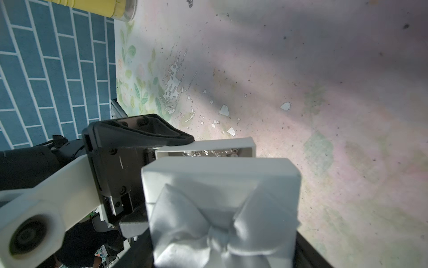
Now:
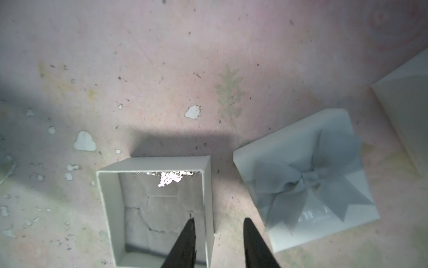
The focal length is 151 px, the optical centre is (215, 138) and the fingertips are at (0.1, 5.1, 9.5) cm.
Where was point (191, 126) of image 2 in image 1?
[282, 114]
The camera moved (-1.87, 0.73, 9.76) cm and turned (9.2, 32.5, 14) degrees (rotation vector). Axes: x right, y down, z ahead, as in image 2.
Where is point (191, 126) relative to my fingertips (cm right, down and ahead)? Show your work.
Match in image 1: (282, 114)
Lens distortion: small
With the camera's turn undone = (282, 114) rotated by (-9.2, -32.5, -14) degrees = (188, 136)
Disparity in y = 136 − 126 = 10 px
Pixels from centre = 136 − 138 = -2 px
Depth = (focal length × move down − pixels from centre × move ahead) / disparity = (151 × 0.73 − (-2) × 9.76) / 10 = (110.23 − (-19.52)) / 10 = 129.75 / 10 = 13.0 cm
Right of the camera = (x − centre x) × depth / focal length = (191 − 215) × 13.0 / 151 = -2.1 cm
Down from the camera = (y − centre y) × depth / focal length = (126 − 138) × 13.0 / 151 = -1.0 cm
From the fingertips = (right, down, depth) − fingertips = (-2.1, -1.0, 13.0) − (0.1, 5.1, 9.5) = (-2.2, -6.1, 3.5) cm
Is that point where the fingertips would close? no
